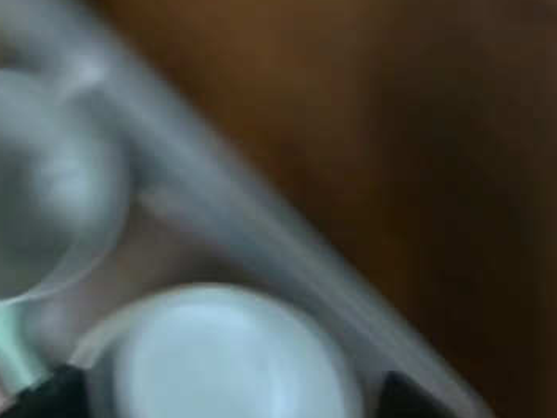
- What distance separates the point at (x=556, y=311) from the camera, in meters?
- around 0.331 m
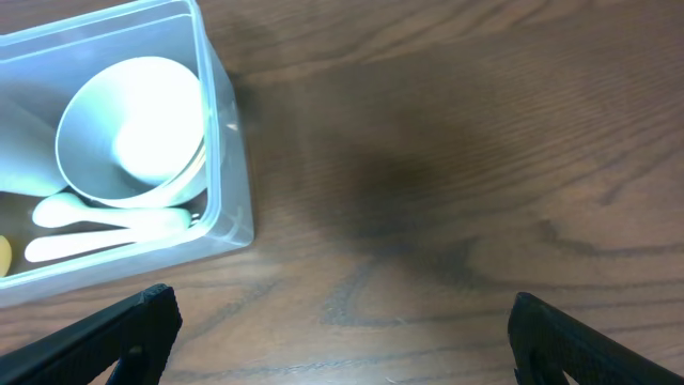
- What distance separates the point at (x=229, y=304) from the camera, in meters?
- around 0.273 m
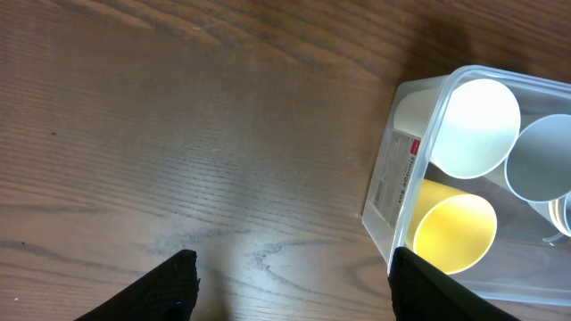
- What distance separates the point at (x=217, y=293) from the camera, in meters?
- around 0.333 m
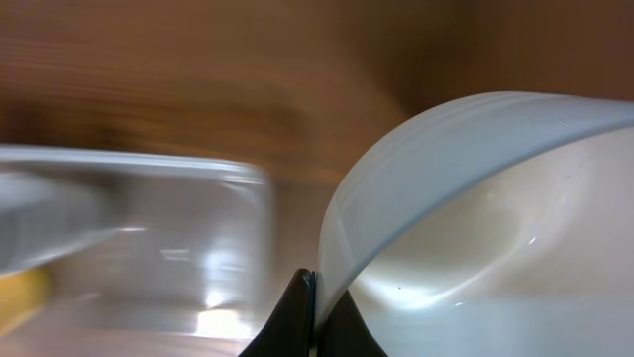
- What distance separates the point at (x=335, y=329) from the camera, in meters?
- around 0.064 m
